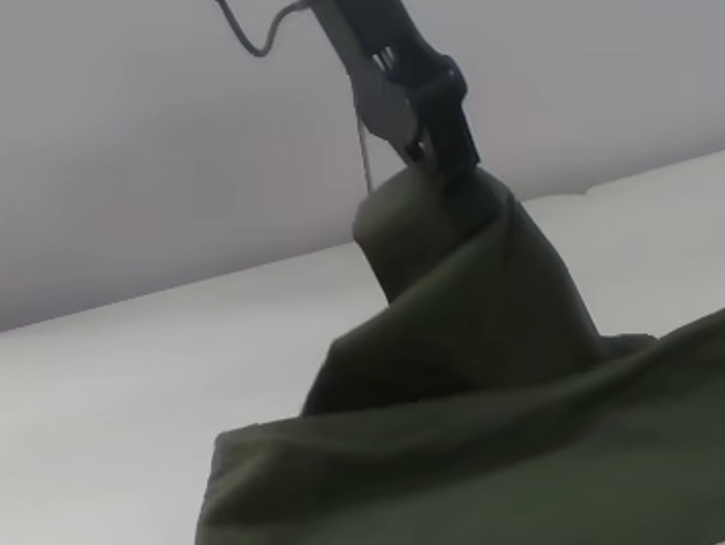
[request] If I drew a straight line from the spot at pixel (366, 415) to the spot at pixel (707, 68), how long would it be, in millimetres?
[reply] 595
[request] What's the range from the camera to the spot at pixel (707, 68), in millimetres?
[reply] 1003
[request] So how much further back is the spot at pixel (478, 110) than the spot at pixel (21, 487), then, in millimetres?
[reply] 374
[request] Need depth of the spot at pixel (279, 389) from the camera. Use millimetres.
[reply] 636
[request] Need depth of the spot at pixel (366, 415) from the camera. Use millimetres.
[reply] 533
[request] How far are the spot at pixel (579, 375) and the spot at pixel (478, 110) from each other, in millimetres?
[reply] 423
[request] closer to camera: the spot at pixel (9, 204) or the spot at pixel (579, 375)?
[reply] spot at pixel (579, 375)
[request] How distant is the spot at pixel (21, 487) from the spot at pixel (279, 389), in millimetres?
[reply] 136
